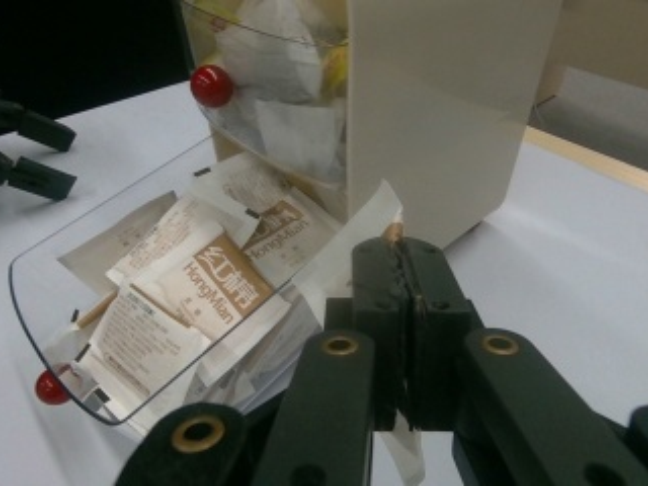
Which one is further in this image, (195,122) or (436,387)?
(195,122)

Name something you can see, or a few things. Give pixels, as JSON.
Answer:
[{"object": "sachet", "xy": [359, 227]}]

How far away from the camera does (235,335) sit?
0.643 ft

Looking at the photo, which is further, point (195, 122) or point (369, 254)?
point (195, 122)

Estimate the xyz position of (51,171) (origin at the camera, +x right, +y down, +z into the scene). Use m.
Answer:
(-0.206, -0.055, 0.346)

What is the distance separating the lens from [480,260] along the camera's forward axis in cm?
29.6

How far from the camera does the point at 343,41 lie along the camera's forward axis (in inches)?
6.07

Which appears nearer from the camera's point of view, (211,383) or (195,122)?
(211,383)

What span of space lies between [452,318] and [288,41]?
119 mm

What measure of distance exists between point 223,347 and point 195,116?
13.35 inches

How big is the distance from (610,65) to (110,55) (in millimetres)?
1326

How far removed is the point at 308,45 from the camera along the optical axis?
0.151 meters

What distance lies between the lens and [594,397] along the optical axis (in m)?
0.220

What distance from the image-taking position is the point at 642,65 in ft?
3.942

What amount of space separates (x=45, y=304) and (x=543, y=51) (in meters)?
0.297

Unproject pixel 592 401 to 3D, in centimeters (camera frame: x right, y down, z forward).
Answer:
(13.9, 8.2, 21.8)

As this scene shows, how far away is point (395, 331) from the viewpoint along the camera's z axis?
0.079 meters

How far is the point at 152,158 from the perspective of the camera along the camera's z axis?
16.07 inches
